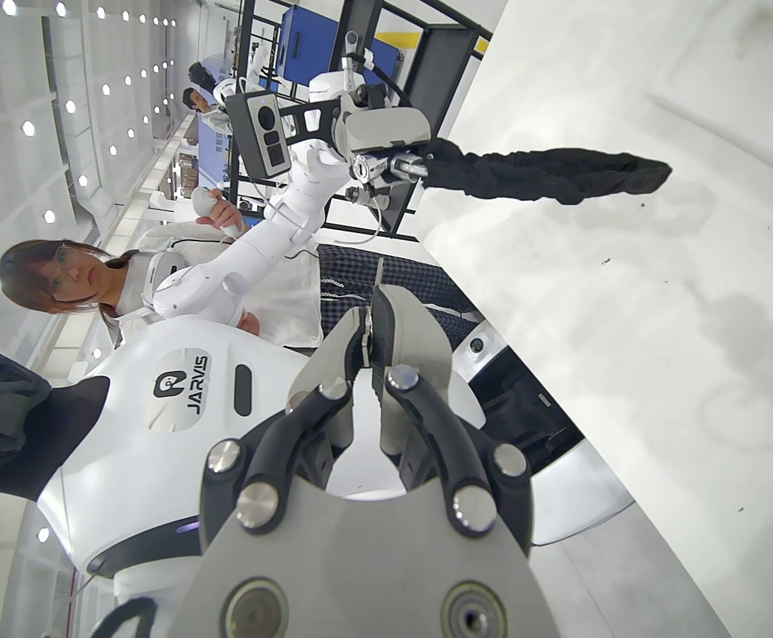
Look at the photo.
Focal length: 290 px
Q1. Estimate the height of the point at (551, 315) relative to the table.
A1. 0.000m

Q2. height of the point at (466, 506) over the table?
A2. 0.447m

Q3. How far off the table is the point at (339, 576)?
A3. 0.473m

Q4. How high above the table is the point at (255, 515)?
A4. 0.485m

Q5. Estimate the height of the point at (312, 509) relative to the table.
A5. 0.474m

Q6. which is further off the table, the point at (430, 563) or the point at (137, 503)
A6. the point at (137, 503)

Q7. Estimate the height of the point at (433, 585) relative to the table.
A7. 0.459m

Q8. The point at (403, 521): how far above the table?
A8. 0.459m

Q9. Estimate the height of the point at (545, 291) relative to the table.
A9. 0.000m

